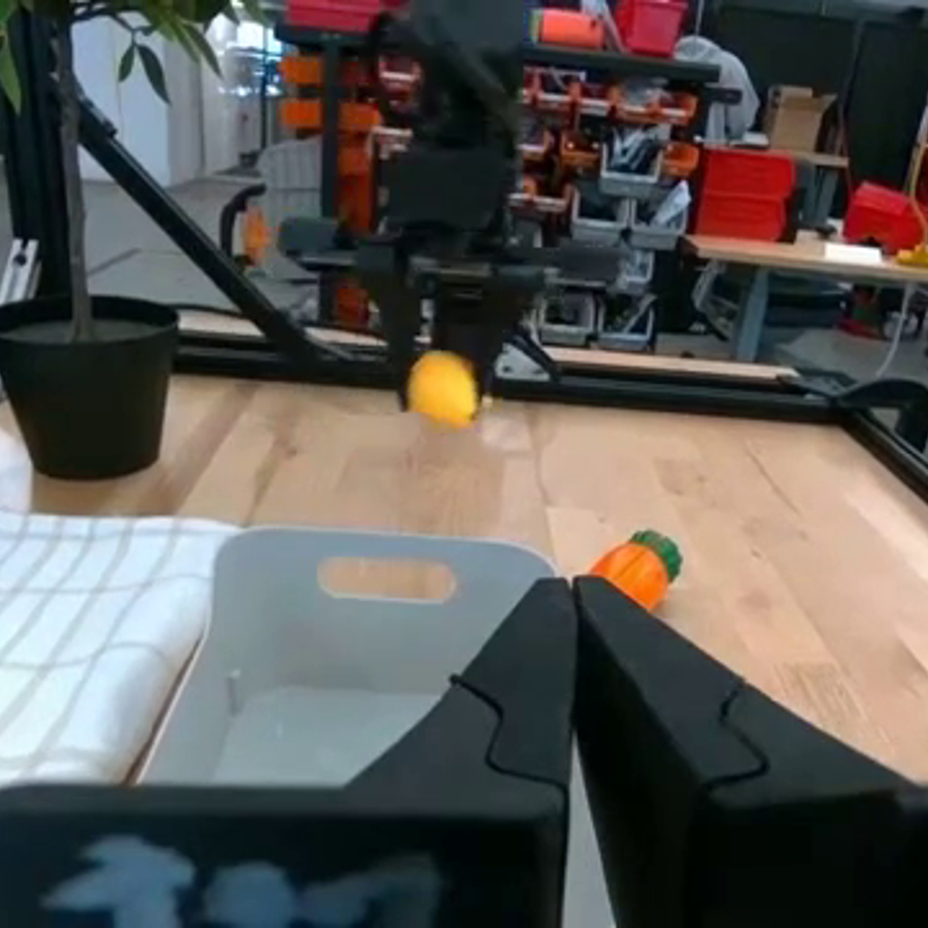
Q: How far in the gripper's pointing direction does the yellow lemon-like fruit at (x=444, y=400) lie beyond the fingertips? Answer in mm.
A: Approximately 316 millimetres.
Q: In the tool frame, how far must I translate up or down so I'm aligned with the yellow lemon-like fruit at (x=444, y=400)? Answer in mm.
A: The gripper should go 63 millimetres down.
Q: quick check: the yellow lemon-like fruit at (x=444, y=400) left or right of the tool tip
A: Left, I think.
